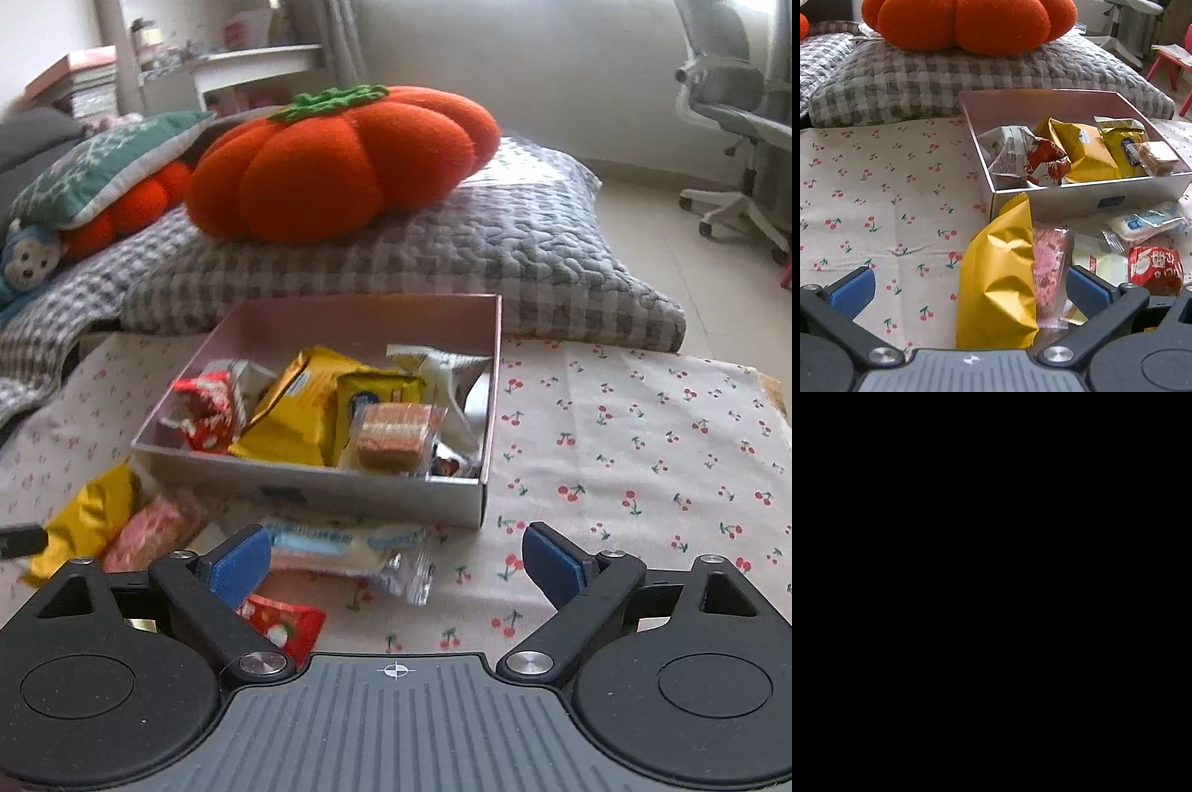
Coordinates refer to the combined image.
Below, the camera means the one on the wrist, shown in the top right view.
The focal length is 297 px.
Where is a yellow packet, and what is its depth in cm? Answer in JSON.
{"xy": [996, 279], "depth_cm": 17.8}
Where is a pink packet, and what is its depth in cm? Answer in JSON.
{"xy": [1048, 271], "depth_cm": 21.7}
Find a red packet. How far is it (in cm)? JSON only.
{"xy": [1155, 271], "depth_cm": 20.1}
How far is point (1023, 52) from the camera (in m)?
0.399
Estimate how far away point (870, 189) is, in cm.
31.4
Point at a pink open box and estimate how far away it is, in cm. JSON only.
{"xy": [1092, 203], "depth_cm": 27.2}
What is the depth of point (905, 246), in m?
0.263
